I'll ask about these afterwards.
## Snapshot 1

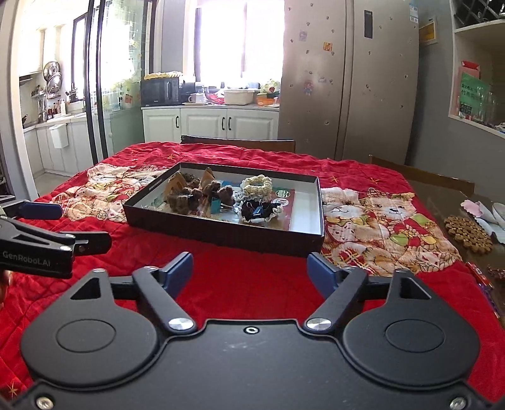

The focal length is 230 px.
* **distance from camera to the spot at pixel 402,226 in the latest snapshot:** 38.3 cm
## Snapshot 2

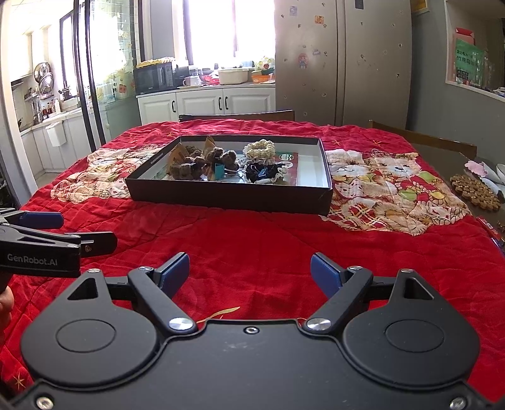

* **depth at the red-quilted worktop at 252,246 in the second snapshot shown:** 26.7 cm
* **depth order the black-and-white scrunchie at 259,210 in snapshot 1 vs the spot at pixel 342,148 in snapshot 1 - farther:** The spot at pixel 342,148 in snapshot 1
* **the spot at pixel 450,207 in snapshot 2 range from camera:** 29.2 cm
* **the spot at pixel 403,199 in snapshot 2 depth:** 33.0 cm
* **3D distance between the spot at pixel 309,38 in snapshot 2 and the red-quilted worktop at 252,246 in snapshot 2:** 141.2 cm
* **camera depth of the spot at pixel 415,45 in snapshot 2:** 102.3 cm
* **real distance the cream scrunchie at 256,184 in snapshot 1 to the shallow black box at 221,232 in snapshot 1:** 16.2 cm
